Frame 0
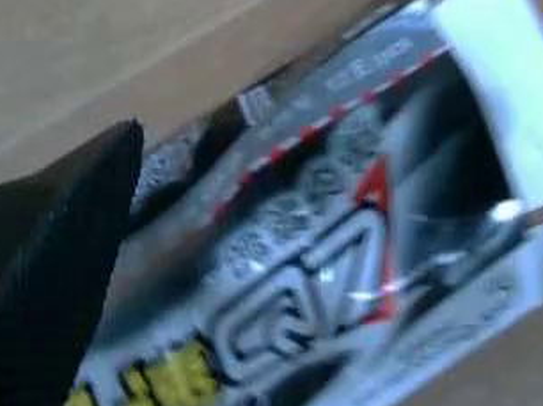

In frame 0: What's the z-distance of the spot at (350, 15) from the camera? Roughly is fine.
18 cm
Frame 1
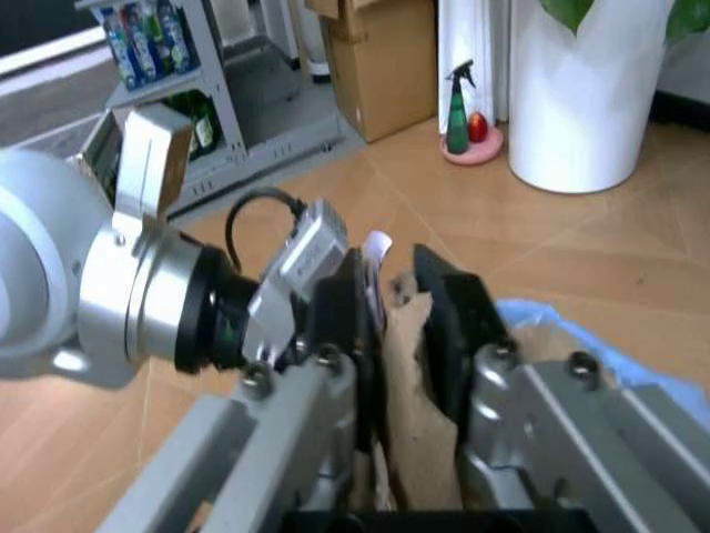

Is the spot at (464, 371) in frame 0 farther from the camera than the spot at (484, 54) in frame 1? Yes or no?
no
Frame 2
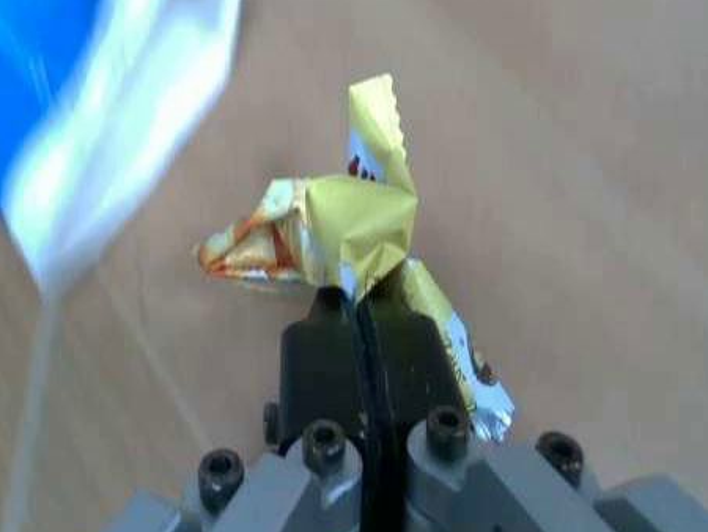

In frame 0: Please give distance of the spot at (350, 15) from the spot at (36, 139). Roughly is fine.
10 cm
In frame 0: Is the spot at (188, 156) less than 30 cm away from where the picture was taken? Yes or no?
yes
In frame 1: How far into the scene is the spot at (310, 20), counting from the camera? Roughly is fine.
204 cm
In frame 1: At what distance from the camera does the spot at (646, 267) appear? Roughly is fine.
80 cm
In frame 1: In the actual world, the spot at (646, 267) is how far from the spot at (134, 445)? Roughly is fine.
118 cm
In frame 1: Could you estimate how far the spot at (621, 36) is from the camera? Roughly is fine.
81 cm
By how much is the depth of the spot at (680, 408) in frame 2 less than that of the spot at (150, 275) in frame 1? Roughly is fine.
4 cm
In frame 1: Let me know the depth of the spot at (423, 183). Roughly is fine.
123 cm
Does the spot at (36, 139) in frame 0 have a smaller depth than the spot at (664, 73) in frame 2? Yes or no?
yes
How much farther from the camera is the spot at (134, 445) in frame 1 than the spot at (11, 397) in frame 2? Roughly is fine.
60 cm
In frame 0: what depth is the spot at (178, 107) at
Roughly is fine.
19 cm
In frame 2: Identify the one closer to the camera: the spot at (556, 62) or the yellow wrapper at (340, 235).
the yellow wrapper at (340, 235)
